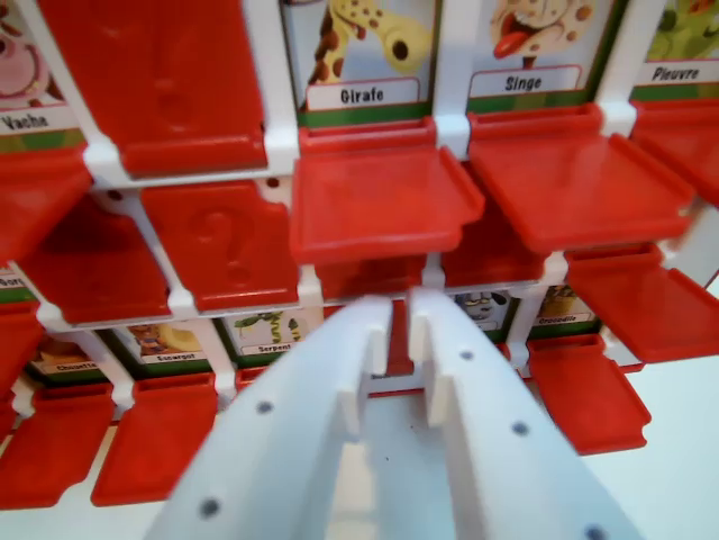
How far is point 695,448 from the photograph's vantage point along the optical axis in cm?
14.8

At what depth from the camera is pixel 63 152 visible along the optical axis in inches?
2.76

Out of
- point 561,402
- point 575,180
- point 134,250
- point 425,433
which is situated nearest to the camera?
point 575,180

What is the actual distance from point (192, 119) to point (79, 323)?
0.212ft

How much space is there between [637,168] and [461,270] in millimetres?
44

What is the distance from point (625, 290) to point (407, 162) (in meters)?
0.06

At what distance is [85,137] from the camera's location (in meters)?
0.07

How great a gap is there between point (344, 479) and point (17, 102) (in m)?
0.14

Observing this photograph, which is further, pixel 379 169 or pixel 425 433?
pixel 425 433

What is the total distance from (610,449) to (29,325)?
0.504ft

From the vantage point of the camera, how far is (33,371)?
12.2 centimetres

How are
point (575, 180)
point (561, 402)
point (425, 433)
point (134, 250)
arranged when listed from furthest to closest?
point (425, 433)
point (561, 402)
point (134, 250)
point (575, 180)

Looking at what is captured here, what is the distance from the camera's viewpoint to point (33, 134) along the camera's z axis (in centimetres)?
7.3

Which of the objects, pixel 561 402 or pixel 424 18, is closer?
pixel 424 18

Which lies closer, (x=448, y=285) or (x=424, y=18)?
(x=424, y=18)

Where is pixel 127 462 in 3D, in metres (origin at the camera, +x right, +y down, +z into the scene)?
(-0.064, 0.056, 0.106)

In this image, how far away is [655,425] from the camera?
0.489ft

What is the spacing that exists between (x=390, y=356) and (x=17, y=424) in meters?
0.12

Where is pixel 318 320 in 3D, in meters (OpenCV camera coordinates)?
(-0.013, 0.017, 0.109)

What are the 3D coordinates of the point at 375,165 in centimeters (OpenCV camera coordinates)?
(0.2, -1.6, 6.7)

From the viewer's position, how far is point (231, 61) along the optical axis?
61mm

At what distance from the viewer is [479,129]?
71mm

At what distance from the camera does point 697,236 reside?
0.10 meters
